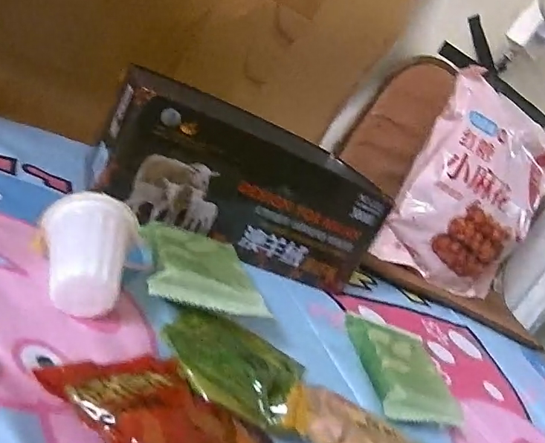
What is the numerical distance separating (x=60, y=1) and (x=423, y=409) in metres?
0.415

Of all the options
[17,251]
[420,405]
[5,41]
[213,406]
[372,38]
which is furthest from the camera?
[372,38]

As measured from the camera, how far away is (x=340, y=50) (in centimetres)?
53.4

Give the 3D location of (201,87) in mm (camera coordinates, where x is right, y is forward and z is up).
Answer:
(-65, 515, 129)

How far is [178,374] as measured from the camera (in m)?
0.213

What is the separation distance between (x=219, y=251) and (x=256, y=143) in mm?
76

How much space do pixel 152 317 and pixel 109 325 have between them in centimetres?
2.8

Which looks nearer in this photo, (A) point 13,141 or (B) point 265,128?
(A) point 13,141

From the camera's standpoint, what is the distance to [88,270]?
21.8 cm

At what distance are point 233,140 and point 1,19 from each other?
0.246 m

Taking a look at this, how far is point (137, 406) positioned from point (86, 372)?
25mm

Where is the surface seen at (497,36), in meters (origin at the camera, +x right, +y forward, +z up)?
(0.266, 0.602, 0.232)

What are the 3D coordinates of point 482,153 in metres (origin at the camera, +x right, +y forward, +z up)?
(0.217, 0.549, 0.078)

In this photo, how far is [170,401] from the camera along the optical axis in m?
0.191

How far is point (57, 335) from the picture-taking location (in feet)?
0.679

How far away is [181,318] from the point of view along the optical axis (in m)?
0.248

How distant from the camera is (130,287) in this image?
10.58 inches

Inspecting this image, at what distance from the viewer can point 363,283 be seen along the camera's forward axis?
1.567 ft

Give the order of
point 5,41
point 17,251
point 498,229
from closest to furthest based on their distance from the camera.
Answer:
point 17,251 → point 5,41 → point 498,229

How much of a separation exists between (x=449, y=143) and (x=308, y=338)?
1.045 feet

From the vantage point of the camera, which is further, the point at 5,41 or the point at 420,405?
the point at 5,41

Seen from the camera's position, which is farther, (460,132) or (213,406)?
(460,132)

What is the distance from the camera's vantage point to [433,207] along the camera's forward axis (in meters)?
0.565
